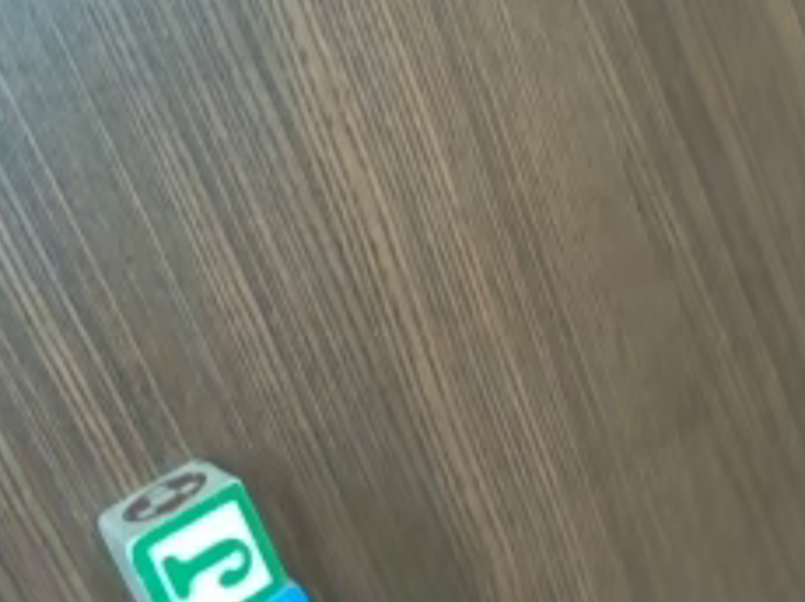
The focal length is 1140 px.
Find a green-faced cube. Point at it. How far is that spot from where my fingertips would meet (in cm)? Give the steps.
Where the fingertips would meet: at (445, 587), depth: about 9.5 cm
Green-faced cube: at (187, 537), depth: about 25.7 cm
Forward = object depth - fingertip depth = 25.7 - 9.5 = 16.2 cm
Right of the fingertips: about -6.0 cm
Down from the fingertips: about 4.6 cm
Total distance = sqrt(forward^2 + right^2 + down^2) = sqrt(16.2^2 + (-6.0)^2 + 4.6^2) = 17.9 cm
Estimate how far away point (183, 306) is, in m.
0.290
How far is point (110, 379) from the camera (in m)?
0.280
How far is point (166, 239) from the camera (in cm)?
28.9
